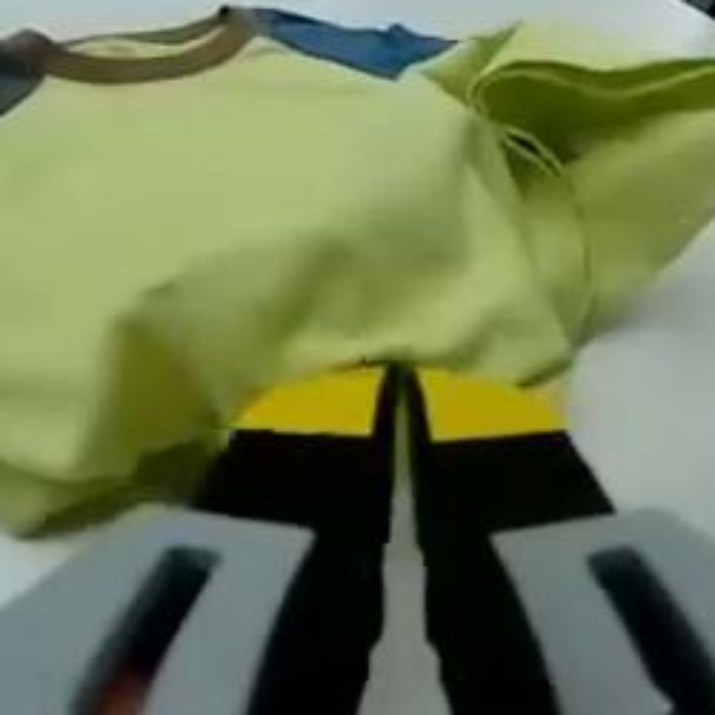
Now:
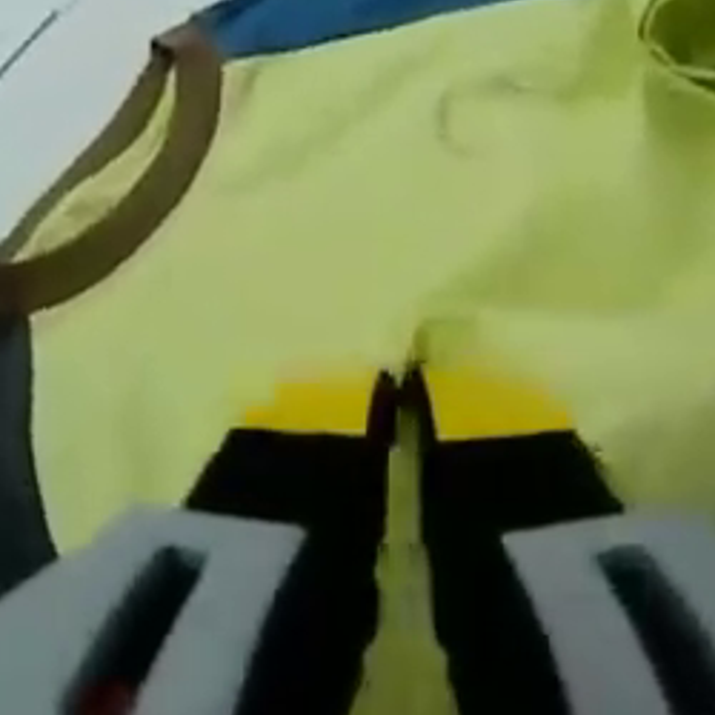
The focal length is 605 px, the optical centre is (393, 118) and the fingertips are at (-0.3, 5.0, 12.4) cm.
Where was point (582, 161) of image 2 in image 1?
[410, 164]
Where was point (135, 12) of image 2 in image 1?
out of view
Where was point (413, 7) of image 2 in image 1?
[395, 71]
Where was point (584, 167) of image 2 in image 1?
[410, 168]
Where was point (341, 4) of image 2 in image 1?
[354, 49]
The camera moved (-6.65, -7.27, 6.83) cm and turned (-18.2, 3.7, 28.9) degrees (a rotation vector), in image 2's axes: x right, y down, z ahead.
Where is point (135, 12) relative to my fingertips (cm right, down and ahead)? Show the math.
Same point in image 1: out of view, so can't triangulate
Depth ≈ 27.7 cm
Right of the camera ≈ -12.8 cm
Down from the camera ≈ -5.2 cm
From the fingertips = (right, down, depth) - fingertips = (-12.8, -5.2, 27.7) - (-0.3, 5.0, 12.4) = (-12.5, -10.2, 15.3) cm
If I closed now, would that point be between the fingertips? no
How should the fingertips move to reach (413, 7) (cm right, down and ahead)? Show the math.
Same point in image 1: (395, 71)
Lens distortion: small
Without the rotation = (395, 71) rotated by (18.2, -3.7, -28.9) degrees = (281, -110)
Shift in x = 281 - 413 = -132 px
Pixels from centre = 281 - 393 = -112 px
Depth = (focal length · move right - pixels from centre · move ahead) / shift = (605 · (-6.65) - (-112) · 6.83) / (-132) = (-4023.25 - (-764.96)) / (-132) = -3258.29 / (-132) = 24.7 cm
Right of the camera = (x - centre x) · depth / focal length = (413 - 393) · 24.7 / 605 = 0.8 cm
Down from the camera = (y - centre y) · depth / focal length = (7 - 118) · 24.7 / 605 = -4.5 cm
From the fingertips = (right, down, depth) - fingertips = (0.8, -4.5, 24.7) - (-0.3, 5.0, 12.4) = (1.1, -9.5, 12.3) cm
If I closed now, would that point be between the fingertips? no
